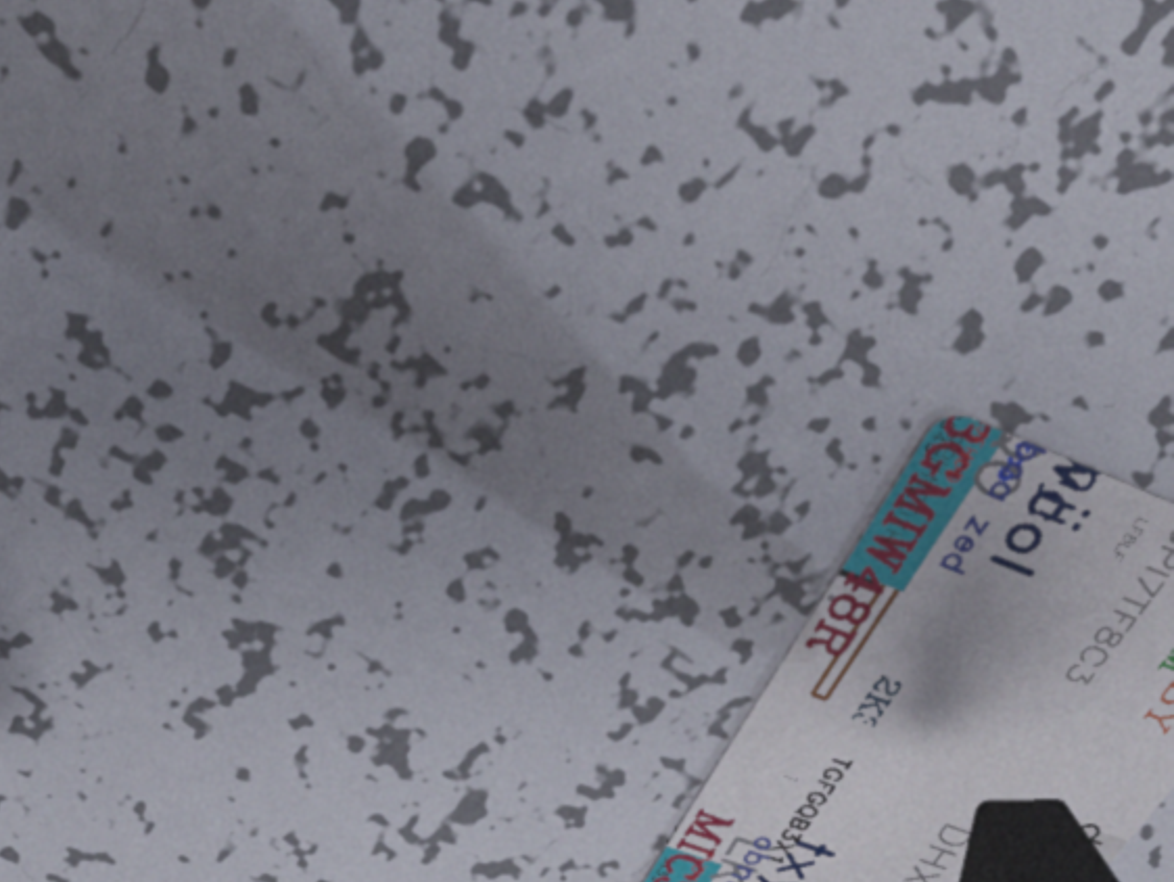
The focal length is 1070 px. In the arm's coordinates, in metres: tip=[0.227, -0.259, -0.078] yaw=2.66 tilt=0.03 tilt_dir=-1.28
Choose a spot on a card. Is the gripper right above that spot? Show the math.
Card: pixel (953, 680)
Spot straight below the gripper: (480, 720)
Offset right in the image ≈ 0.057 m
Offset up in the image ≈ 0.006 m
Image right, in the arm's axes = (cos(yaw), sin(yaw)) = (cos(2.66), sin(2.66)) = (-0.886, 0.463)
Image up, in the arm's axes = (-sin(yaw), cos(yaw)) = (-0.463, -0.886)
Move = offset right · image right + offset up · image up = 0.057 · (-0.886, 0.463) + 0.006 · (-0.463, -0.886) = (-0.053, 0.021) m
New position = tip + move = (0.227, -0.259) + (-0.053, 0.021) = (0.174, -0.238) m
Distance to move = √((-0.053)² + 0.021²) = 0.057 m
Lined up (within 0.02 m)? 0.057 ≥ 0.02, so no
